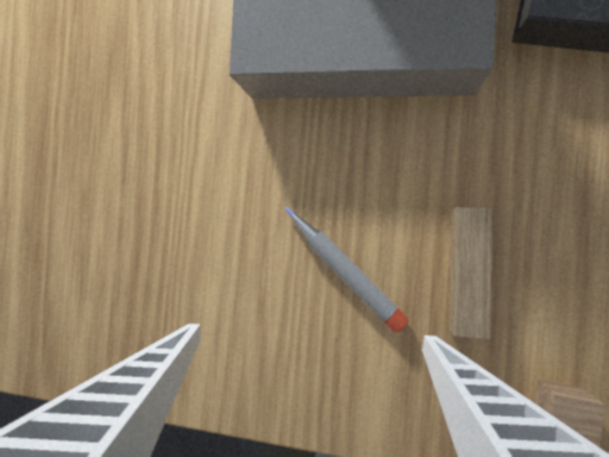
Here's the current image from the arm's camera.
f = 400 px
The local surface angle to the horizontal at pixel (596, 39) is 90 deg.
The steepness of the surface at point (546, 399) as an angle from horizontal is 90 deg.
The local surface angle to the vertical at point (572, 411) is 90 deg.
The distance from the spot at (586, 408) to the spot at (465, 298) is 74 mm.
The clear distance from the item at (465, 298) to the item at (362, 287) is 22 mm.
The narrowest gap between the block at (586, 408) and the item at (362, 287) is 74 mm.
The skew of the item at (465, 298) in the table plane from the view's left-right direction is 88 deg.
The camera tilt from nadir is 11 deg.
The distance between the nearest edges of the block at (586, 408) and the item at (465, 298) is 37 mm.
